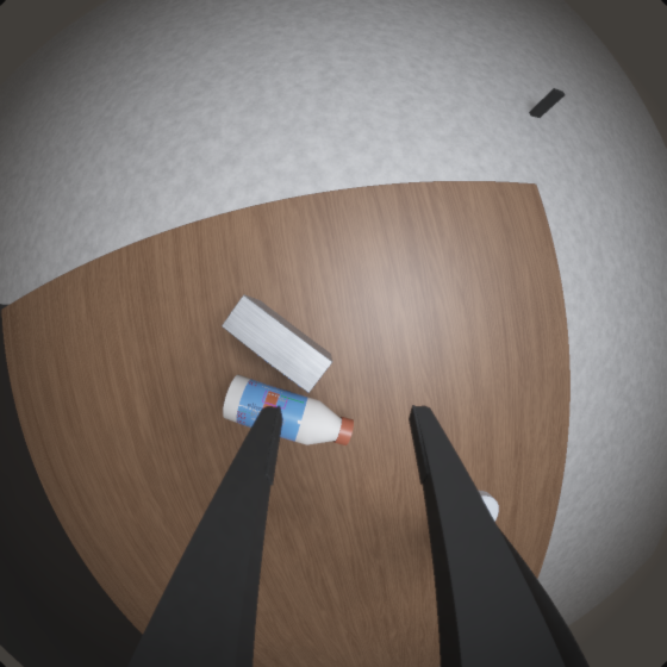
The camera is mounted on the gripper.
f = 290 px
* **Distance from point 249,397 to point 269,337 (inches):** 2.8 inches
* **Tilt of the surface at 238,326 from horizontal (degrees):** 0°
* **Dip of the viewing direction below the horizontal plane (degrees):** 87°
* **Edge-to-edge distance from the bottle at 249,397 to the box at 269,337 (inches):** 0.6 inches
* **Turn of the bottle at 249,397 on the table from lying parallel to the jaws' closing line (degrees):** 17°
